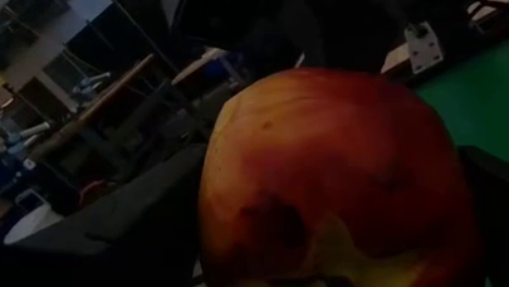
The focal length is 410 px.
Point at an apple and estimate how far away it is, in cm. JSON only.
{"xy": [342, 237], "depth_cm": 7.4}
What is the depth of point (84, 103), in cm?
385.5
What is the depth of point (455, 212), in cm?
7.9
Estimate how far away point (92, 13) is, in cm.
428.9
